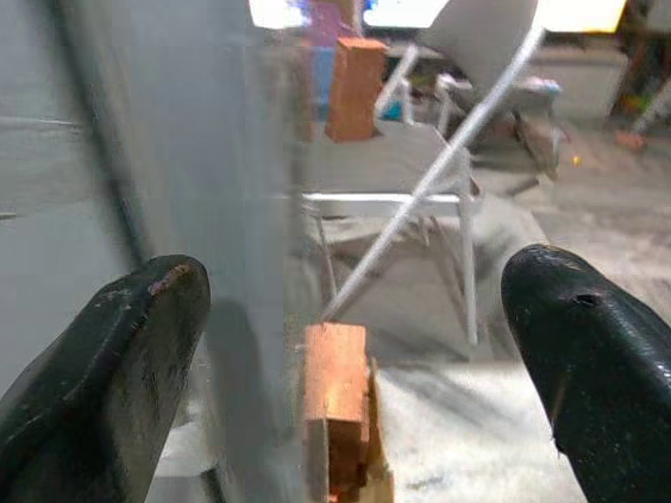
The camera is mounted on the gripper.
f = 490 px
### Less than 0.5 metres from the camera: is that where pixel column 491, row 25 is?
no

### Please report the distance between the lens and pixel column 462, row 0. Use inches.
about 39.4 inches

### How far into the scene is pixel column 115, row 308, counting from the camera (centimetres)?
about 7.1 centimetres

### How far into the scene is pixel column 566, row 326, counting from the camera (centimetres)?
about 7.6 centimetres

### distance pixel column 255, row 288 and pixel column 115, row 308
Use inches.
about 3.4 inches

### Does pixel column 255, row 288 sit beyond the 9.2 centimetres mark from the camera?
yes

